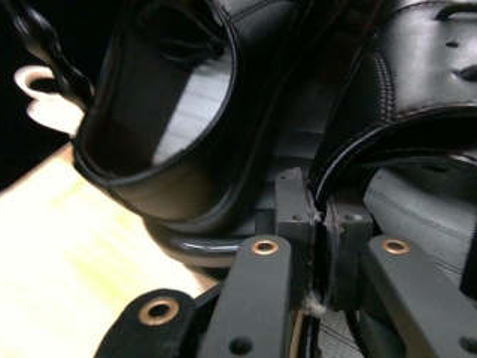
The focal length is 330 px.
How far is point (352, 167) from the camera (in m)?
0.096
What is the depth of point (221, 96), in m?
0.209
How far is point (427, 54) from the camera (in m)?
0.096
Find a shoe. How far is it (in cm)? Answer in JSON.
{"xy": [196, 57], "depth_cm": 20.5}
